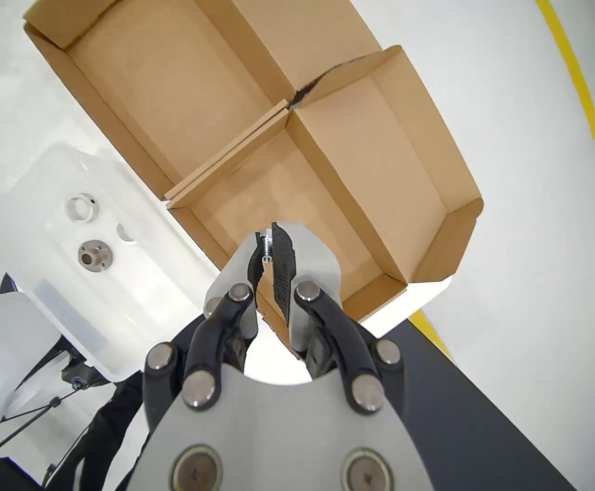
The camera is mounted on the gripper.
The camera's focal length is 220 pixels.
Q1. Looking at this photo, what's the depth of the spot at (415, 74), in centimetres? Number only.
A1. 36.5

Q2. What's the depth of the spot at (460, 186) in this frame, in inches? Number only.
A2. 16.3

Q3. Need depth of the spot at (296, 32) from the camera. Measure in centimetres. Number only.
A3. 30.2

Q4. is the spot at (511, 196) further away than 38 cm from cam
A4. yes

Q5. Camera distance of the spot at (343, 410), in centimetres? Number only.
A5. 5.4

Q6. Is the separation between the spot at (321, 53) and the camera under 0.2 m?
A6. no

